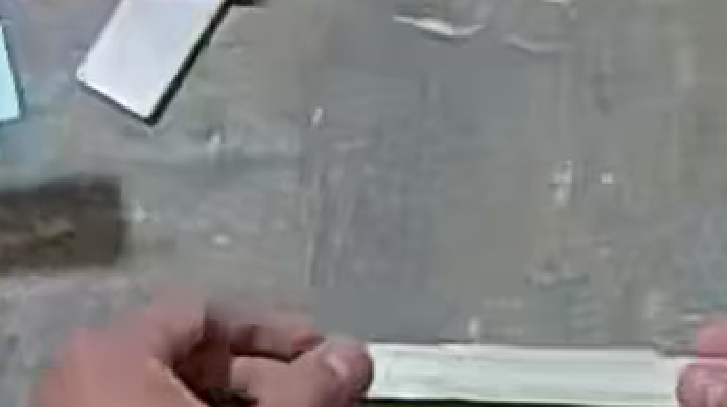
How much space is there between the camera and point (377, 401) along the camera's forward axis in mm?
563

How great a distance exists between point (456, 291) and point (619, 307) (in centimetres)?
5.6

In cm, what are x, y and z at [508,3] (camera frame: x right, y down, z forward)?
(5.2, -7.2, 60.0)

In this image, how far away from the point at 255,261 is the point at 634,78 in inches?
5.90

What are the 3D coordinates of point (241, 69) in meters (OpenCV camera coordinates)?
(-0.044, -0.048, 0.592)

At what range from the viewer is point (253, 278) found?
1.905 feet

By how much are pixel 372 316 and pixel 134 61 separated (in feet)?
0.408

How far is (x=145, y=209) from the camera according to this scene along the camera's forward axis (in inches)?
23.17

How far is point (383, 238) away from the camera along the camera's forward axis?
586 mm

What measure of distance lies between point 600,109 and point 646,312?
0.240 feet

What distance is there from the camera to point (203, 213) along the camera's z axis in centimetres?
58.7

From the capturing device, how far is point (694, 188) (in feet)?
1.944

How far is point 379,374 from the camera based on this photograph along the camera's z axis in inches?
22.03

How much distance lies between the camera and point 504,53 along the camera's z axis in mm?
598

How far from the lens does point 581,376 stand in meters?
0.567

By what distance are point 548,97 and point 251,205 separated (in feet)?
0.369

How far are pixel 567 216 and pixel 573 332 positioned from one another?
0.041 m

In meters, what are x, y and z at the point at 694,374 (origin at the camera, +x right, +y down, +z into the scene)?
(0.106, 0.055, 0.545)
